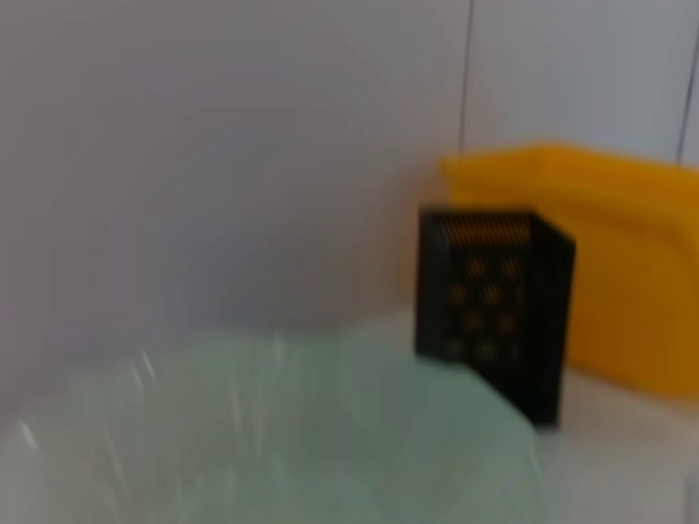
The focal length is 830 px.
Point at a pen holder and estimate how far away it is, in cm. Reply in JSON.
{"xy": [490, 307], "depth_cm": 44.3}
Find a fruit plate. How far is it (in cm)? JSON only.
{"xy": [447, 417], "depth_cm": 39.3}
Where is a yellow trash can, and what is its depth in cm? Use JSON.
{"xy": [664, 281], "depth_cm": 49.5}
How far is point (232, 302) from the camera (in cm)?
51.1
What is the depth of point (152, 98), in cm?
43.4
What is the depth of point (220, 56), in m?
0.459
